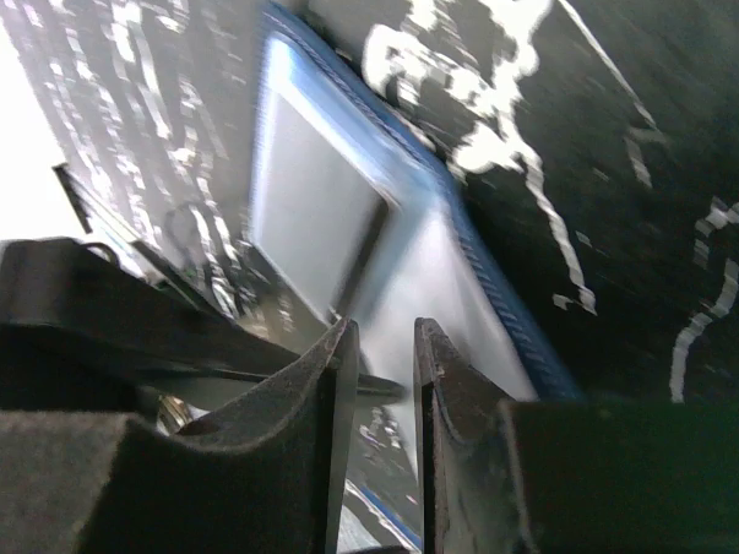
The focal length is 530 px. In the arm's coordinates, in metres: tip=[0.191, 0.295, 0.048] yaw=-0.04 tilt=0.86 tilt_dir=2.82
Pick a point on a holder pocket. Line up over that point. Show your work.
Holder pocket: pixel (428, 246)
Going straight down, the gripper lands at: (446, 287)
Error right in the image ≈ -0.009 m
Error up in the image ≈ 0.010 m
Image right, in the arm's axes = (cos(yaw), sin(yaw)) = (cos(-0.04), sin(-0.04)) = (0.999, -0.040)
Image up, in the arm's axes = (-sin(yaw), cos(yaw)) = (0.040, 0.999)
Move = error right × image right + error up × image up = -0.009 × (0.999, -0.040) + 0.010 × (0.040, 0.999) = (-0.009, 0.010) m
Target = tip + move = (0.191, 0.295) + (-0.009, 0.010) = (0.182, 0.305) m
Length of the move = √((-0.009)² + 0.010²) = 0.013 m
Lined up before moving (within 0.02 m)? 0.013 < 0.02, so yes
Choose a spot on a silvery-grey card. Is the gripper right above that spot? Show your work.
Silvery-grey card: pixel (313, 211)
Going straight down, the gripper lands at: (446, 287)
Error right in the image ≈ -0.070 m
Error up in the image ≈ -0.005 m (measured parallel to the ground, though from here the point appears above the landing spot)
Image right, in the arm's axes = (cos(yaw), sin(yaw)) = (cos(-0.04), sin(-0.04)) = (0.999, -0.040)
Image up, in the arm's axes = (-sin(yaw), cos(yaw)) = (0.040, 0.999)
Move = error right × image right + error up × image up = -0.070 × (0.999, -0.040) + (-0.005) × (0.040, 0.999) = (-0.070, -0.002) m
Target = tip + move = (0.191, 0.295) + (-0.070, -0.002) = (0.121, 0.293) m
Length of the move = √((-0.070)² + (-0.002)²) = 0.070 m
Lined up (within 0.02 m)? 0.070 ≥ 0.02, so no
